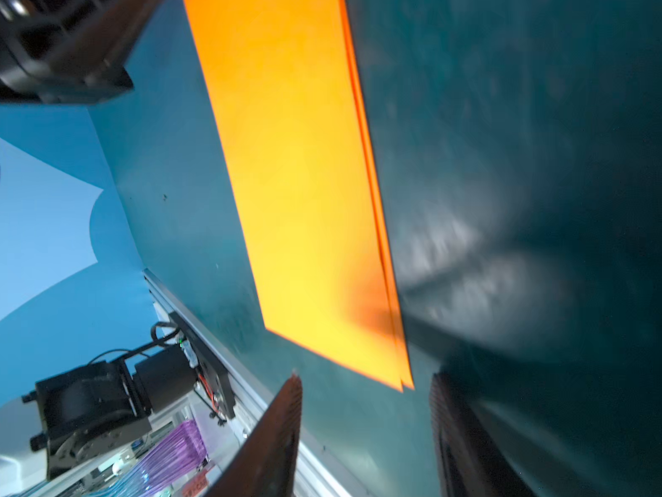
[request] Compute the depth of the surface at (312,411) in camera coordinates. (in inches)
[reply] 7 in
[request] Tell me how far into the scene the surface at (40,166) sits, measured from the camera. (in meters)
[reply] 0.52 m
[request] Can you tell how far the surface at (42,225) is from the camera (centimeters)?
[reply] 53 cm
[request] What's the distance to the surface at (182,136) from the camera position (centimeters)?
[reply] 21 cm
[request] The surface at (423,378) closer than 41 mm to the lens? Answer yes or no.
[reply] no
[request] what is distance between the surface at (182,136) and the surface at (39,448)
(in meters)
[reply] 0.28 m
